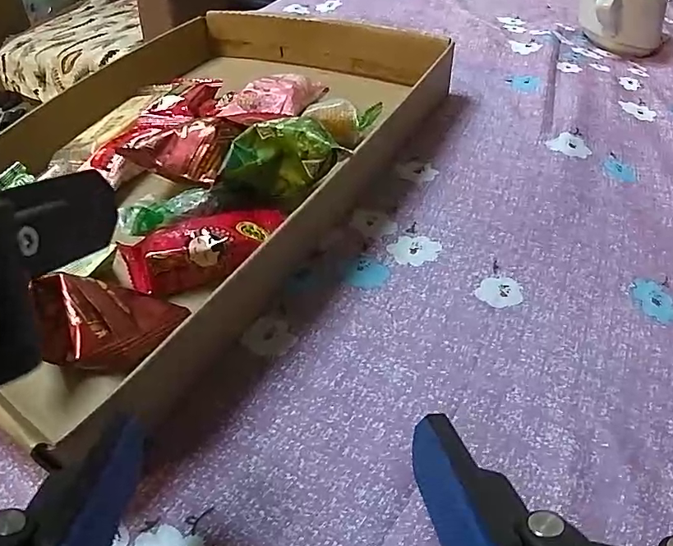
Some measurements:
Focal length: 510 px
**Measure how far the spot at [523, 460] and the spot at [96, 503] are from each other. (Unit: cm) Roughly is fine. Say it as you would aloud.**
Twelve centimetres.

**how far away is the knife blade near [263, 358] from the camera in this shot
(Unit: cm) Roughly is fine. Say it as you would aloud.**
Not in frame.

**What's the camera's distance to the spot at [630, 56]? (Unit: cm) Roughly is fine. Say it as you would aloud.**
Thirty-five centimetres.

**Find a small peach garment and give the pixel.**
Not in frame.

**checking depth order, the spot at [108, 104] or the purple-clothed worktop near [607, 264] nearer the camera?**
The purple-clothed worktop near [607, 264].

